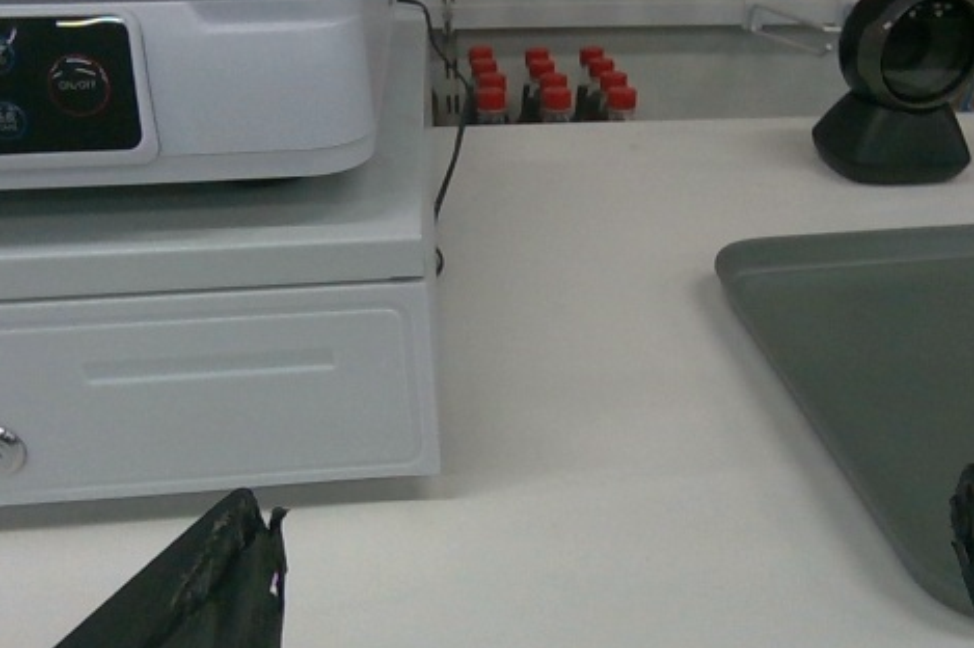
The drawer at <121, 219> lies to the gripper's left.
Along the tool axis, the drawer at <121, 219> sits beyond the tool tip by 17.4cm.
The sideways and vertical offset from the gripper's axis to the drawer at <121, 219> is 13.8cm to the left and 4.1cm down.
